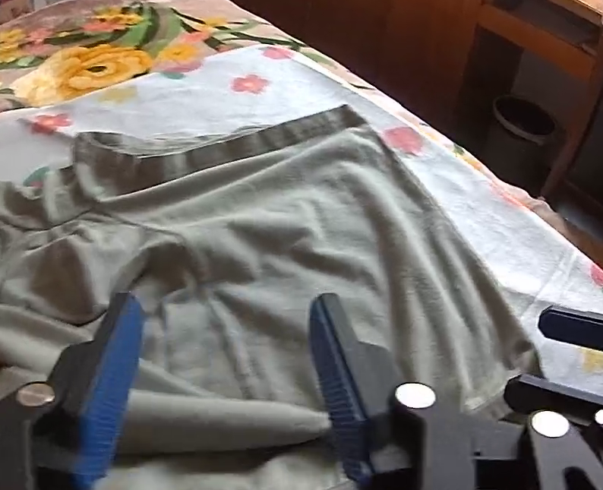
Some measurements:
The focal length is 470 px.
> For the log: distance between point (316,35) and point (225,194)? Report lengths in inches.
58.5 inches.
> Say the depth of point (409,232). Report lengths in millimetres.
280 millimetres.
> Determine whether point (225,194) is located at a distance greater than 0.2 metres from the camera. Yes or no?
Yes.
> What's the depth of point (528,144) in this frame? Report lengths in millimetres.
1219 millimetres.
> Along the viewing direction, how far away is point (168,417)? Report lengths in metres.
0.173 metres.
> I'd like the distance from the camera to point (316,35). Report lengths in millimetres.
1580 millimetres.
